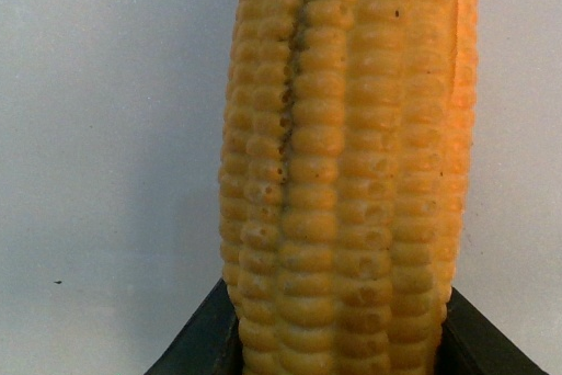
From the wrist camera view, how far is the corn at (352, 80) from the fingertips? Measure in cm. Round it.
5 cm
